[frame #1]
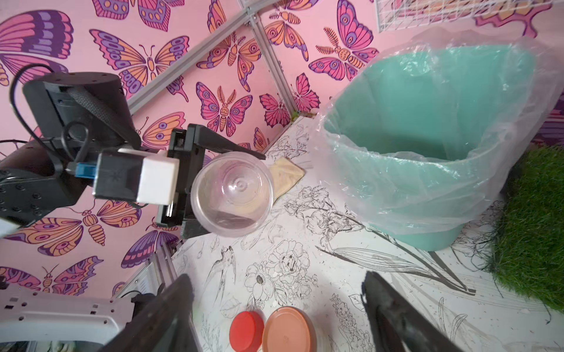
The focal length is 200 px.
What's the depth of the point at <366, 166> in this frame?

about 0.247 m

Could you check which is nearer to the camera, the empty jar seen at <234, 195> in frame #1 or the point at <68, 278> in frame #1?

the empty jar seen at <234, 195> in frame #1

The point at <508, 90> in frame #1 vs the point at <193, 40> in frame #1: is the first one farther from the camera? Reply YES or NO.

NO

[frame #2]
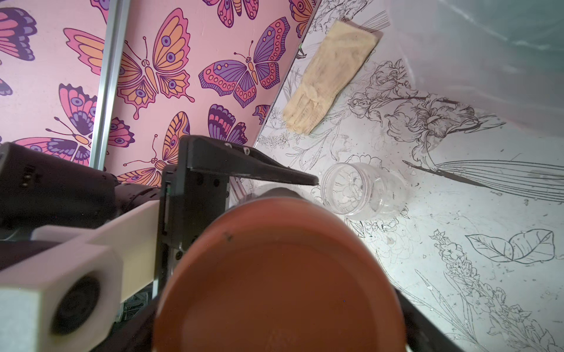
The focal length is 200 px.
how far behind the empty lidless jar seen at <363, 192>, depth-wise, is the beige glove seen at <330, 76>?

about 0.209 m

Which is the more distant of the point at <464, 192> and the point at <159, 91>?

the point at <159, 91>

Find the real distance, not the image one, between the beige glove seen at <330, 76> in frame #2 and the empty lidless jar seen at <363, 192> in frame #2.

about 0.304 m

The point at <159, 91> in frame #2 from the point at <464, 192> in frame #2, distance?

about 0.649 m

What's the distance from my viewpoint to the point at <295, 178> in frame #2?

about 0.128 m

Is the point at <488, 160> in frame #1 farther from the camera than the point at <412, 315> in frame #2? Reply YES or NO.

YES

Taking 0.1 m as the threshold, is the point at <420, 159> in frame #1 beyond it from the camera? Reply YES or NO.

YES

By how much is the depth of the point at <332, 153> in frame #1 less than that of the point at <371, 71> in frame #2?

0.100 m

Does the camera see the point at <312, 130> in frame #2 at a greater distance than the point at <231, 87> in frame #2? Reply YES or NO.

NO

